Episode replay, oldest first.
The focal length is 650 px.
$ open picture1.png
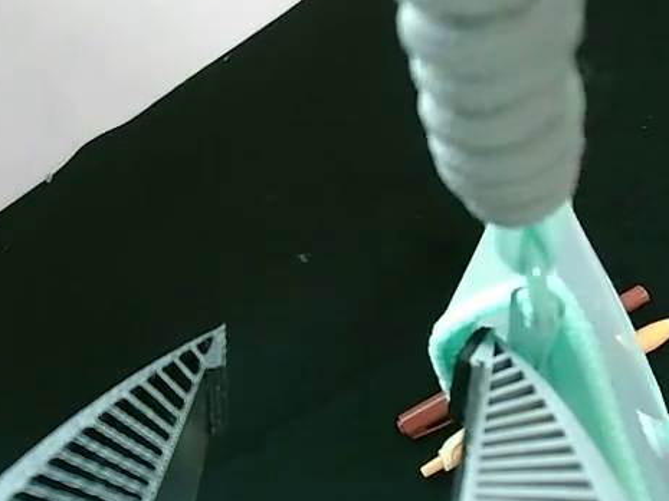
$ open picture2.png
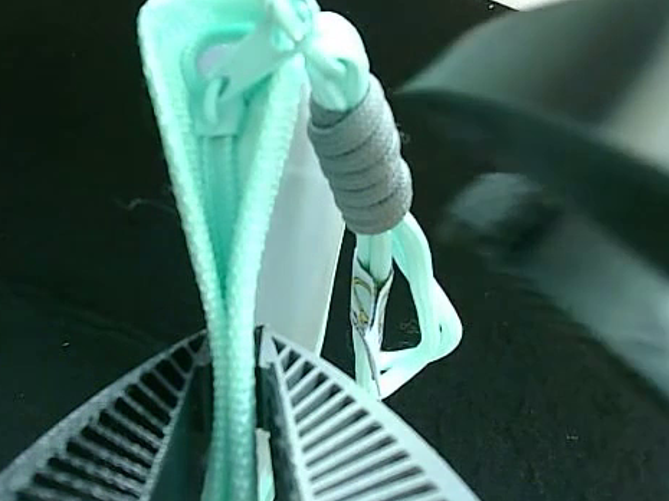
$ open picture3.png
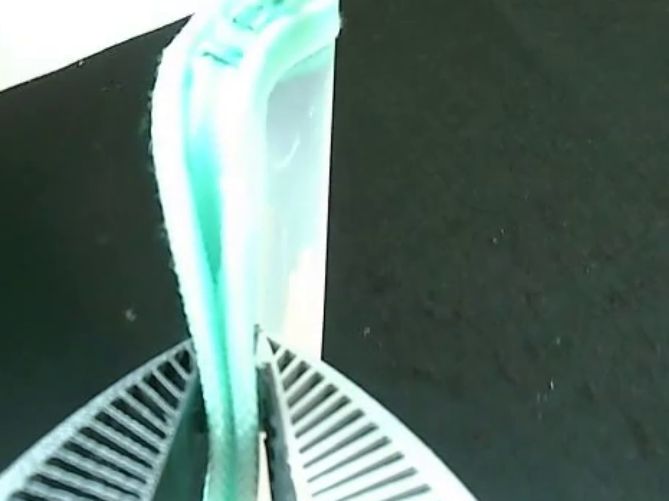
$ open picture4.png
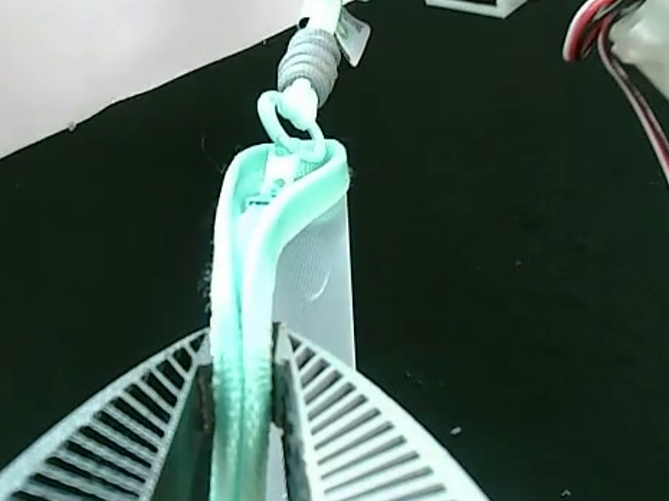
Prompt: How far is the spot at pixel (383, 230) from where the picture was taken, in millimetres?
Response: about 441 millimeters

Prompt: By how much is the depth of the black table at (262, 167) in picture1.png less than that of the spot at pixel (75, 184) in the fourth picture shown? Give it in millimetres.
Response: 113 millimeters

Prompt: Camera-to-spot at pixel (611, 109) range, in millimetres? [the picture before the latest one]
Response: about 410 millimeters

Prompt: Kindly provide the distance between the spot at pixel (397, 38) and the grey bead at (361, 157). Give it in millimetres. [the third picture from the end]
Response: about 283 millimeters

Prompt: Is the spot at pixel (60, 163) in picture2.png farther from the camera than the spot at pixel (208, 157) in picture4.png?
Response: no

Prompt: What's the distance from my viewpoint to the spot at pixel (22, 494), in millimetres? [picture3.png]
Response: about 86 millimeters

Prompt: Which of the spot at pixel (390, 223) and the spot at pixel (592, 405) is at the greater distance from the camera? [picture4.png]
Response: the spot at pixel (390, 223)

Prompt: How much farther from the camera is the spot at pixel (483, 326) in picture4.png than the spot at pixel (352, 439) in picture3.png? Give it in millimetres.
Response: 292 millimeters

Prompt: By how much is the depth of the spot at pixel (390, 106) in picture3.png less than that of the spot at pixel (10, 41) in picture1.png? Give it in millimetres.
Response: 72 millimeters

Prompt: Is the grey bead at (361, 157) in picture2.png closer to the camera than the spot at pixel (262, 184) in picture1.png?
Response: yes

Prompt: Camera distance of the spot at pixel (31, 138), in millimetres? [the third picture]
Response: about 387 millimeters

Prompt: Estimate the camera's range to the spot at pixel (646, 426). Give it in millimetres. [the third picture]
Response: about 334 millimeters

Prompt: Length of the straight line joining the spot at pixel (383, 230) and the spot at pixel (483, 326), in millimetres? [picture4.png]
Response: about 93 millimeters

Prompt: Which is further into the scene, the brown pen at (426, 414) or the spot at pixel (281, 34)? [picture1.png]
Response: the spot at pixel (281, 34)

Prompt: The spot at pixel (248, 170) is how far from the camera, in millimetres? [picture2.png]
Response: about 125 millimeters

